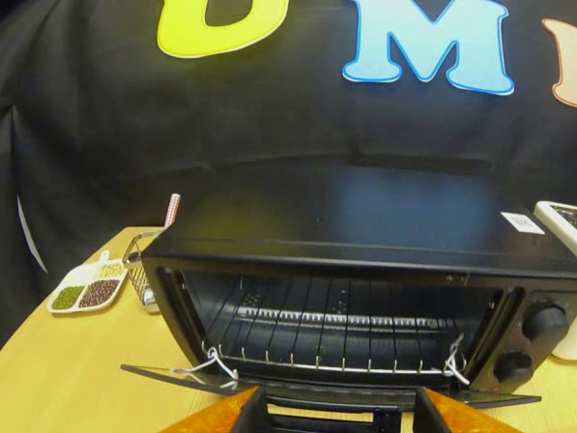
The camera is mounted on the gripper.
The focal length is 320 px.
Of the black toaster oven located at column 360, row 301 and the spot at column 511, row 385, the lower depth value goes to the spot at column 511, row 385.
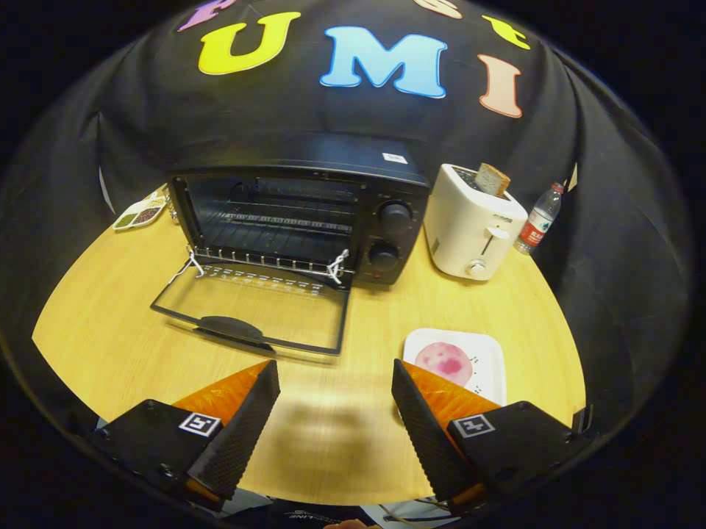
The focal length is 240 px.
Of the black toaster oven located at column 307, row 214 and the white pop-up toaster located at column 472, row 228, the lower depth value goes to the white pop-up toaster.
